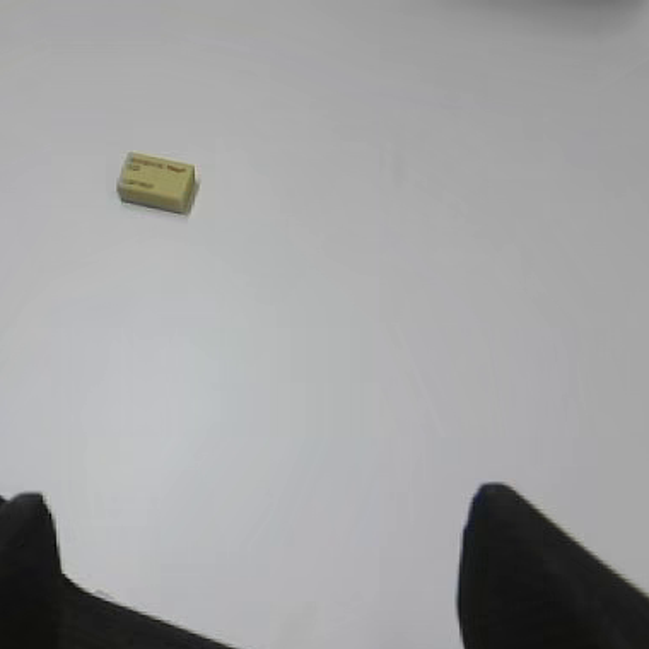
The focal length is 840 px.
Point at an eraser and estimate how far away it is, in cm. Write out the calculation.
Pixel: (157, 183)
Endpoints: (121, 175), (193, 190)
Span in pixels = √((193 − 121)² + (190 − 175)²) = 74 px
Real span ≈ 3.4 cm
Distance = focal length × real span ÷ span in pixels = 840 × 3.4 ÷ 74 = 38.6 cm
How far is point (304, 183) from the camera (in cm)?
39.5
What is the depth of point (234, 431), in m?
0.340
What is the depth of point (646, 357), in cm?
35.5
